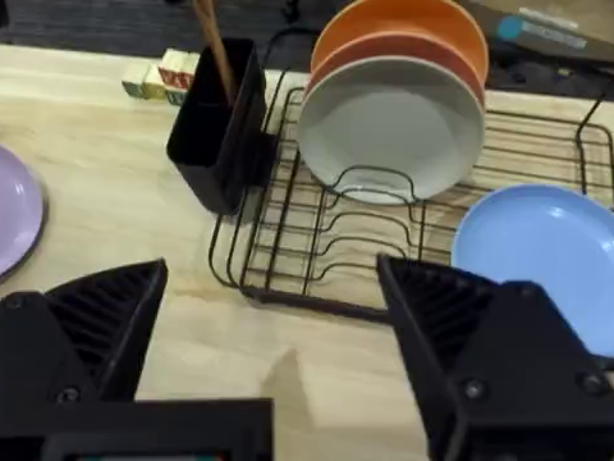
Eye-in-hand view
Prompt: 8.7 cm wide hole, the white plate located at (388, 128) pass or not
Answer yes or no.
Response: no

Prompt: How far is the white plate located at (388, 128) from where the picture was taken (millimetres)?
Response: 465 mm

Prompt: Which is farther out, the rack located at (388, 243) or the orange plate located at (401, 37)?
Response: the rack

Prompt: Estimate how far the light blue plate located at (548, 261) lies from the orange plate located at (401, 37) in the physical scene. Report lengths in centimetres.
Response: 25.9 cm

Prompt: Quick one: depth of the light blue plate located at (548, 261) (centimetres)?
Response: 45.5 cm

